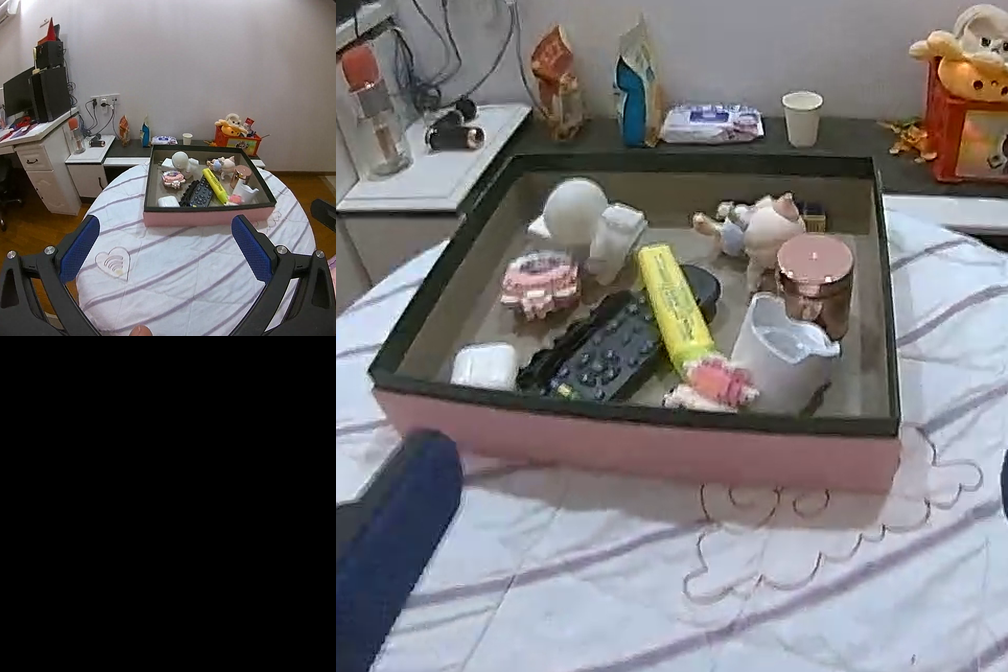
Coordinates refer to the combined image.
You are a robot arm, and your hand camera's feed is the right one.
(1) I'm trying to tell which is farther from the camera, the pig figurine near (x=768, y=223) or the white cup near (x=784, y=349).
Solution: pig figurine
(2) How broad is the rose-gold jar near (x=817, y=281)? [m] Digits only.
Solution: 0.042
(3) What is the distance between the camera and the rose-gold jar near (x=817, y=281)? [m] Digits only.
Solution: 0.357
